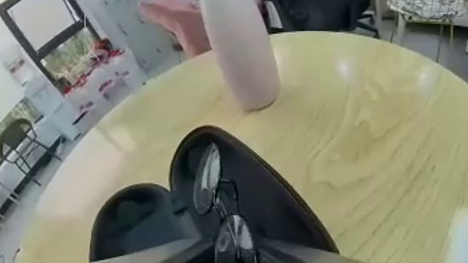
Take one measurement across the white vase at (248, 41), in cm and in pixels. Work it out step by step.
Physical span ≈ 5.1 cm
Endpoints: (215, 54), (267, 34)
Span in pixels = √((267 − 215)² + (54 − 34)²) = 56 px
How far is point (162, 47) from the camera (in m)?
2.892
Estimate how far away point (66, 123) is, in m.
2.192
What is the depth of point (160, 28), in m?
2.796
